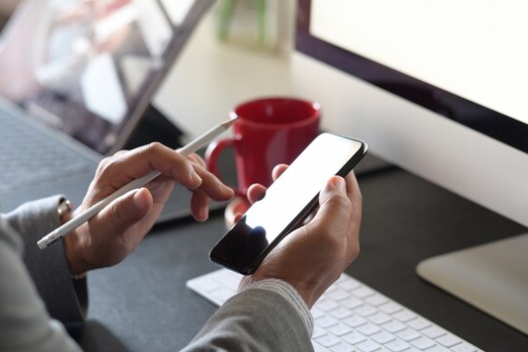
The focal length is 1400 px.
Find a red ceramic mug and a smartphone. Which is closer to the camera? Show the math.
Red ceramic mug: pixel (266, 137), depth ≈ 118.4 cm
Smartphone: pixel (287, 203), depth ≈ 102.5 cm
Compare the depths: 102.5 < 118.4
Closer to the camera: smartphone
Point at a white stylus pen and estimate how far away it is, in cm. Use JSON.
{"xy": [129, 187], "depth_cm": 107.6}
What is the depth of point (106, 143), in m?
1.35
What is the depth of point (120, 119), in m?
1.34
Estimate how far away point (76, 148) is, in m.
1.39
